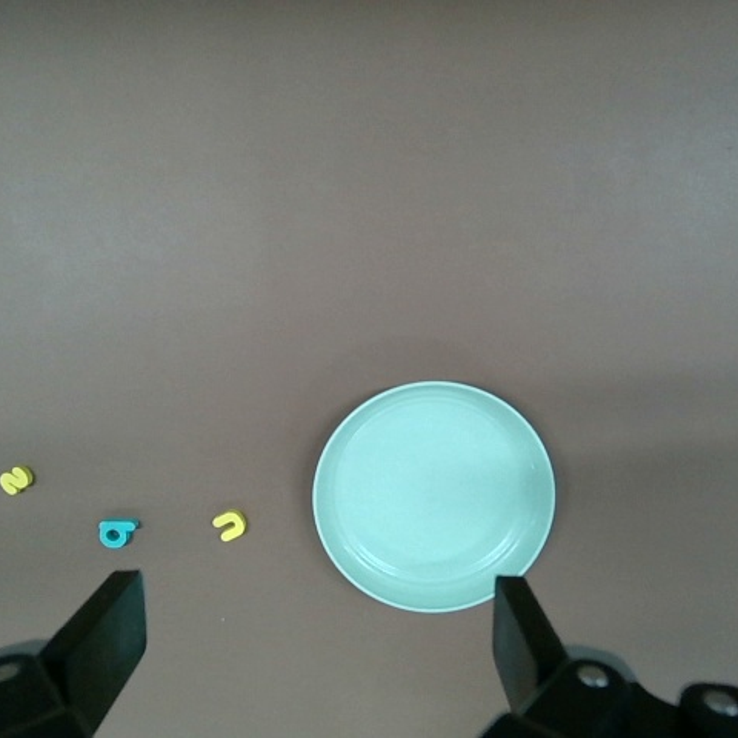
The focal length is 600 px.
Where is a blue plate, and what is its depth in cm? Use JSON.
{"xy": [432, 492], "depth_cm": 50.7}
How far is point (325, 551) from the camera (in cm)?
52.1
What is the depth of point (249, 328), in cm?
49.5
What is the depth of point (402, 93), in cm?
46.6
